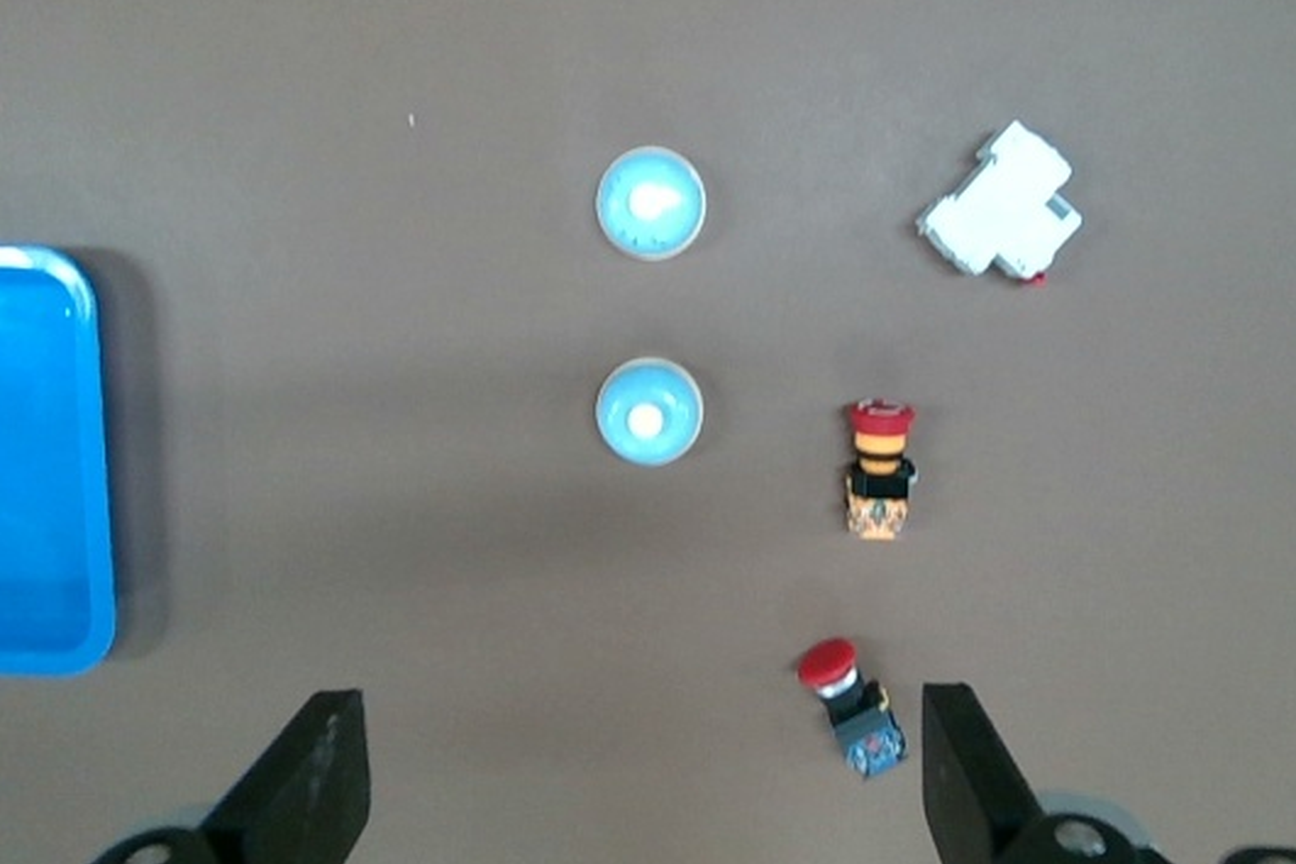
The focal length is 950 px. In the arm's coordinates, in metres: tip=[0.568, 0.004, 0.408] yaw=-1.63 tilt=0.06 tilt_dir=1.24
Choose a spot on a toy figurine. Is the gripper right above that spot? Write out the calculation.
Toy figurine: at (882, 467)
Spot straight below the gripper: (721, 391)
Gap right in the image: about 0.094 m
Gap up in the image: about -0.042 m
Image right, in the arm's axes = (cos(yaw), sin(yaw)) = (cos(-1.63), sin(-1.63)) = (-0.059, -0.998)
Image up, in the arm's axes = (-sin(yaw), cos(yaw)) = (0.998, -0.059)
Move = gap right * image right + gap up * image up = 0.094 * (-0.059, -0.998) + (-0.042) * (0.998, -0.059) = (-0.047, -0.091) m
Goal = tip + move = (0.568, 0.004) + (-0.047, -0.091) = (0.521, -0.087) m
Length of the move = sqrt((-0.047)^2 + (-0.091)^2) = 0.102 m
Lined up (within 0.02 m)? 0.102 >= 0.02, so no
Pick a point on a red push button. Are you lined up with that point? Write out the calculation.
Red push button: at (853, 706)
Spot straight below the gripper: (721, 391)
Gap right in the image: about 0.078 m
Gap up in the image: about -0.191 m
Image right, in the arm's axes = (cos(yaw), sin(yaw)) = (cos(-1.63), sin(-1.63)) = (-0.059, -0.998)
Image up, in the arm's axes = (-sin(yaw), cos(yaw)) = (0.998, -0.059)
Move = gap right * image right + gap up * image up = 0.078 * (-0.059, -0.998) + (-0.191) * (0.998, -0.059) = (-0.195, -0.067) m
Goal = tip + move = (0.568, 0.004) + (-0.195, -0.067) = (0.373, -0.063) m
Length of the move = sqrt((-0.195)^2 + (-0.067)^2) = 0.206 m
Lined up (within 0.02 m)? 0.206 >= 0.02, so no
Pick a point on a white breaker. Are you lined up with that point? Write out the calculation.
White breaker: at (999, 208)
Spot straight below the gripper: (721, 391)
Gap right in the image: about 0.155 m
Gap up in the image: about 0.105 m
Image right, in the arm's axes = (cos(yaw), sin(yaw)) = (cos(-1.63), sin(-1.63)) = (-0.059, -0.998)
Image up, in the arm's axes = (-sin(yaw), cos(yaw)) = (0.998, -0.059)
Move = gap right * image right + gap up * image up = 0.155 * (-0.059, -0.998) + 0.105 * (0.998, -0.059) = (0.096, -0.161) m
Goal = tip + move = (0.568, 0.004) + (0.096, -0.161) = (0.664, -0.157) m
Length of the move = sqrt(0.096^2 + (-0.161)^2) = 0.187 m
Lined up (within 0.02 m)? 0.187 >= 0.02, so no
